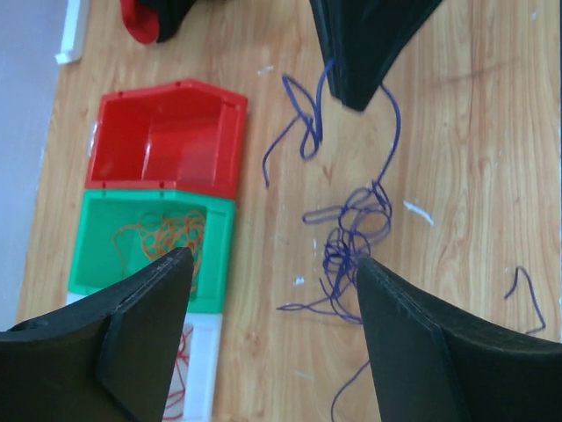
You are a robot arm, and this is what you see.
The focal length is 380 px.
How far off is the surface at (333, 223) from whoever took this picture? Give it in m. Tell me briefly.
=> The surface at (333, 223) lies at roughly 0.391 metres from the camera.
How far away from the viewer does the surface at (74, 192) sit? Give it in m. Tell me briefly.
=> Seen from the camera, the surface at (74, 192) lies at a depth of 0.575 metres.
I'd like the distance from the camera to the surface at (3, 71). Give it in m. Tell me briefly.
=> The camera sees the surface at (3, 71) at a depth of 0.568 metres.
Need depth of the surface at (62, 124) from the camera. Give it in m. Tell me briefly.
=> The range from the camera to the surface at (62, 124) is 0.616 metres.
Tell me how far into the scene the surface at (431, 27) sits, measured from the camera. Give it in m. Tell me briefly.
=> Seen from the camera, the surface at (431, 27) lies at a depth of 0.381 metres.
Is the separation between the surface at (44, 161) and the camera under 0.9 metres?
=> Yes
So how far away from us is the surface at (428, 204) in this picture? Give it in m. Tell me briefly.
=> The range from the camera to the surface at (428, 204) is 0.355 metres.
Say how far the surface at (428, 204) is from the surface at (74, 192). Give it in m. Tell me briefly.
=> The Euclidean distance from the surface at (428, 204) to the surface at (74, 192) measures 0.506 metres.
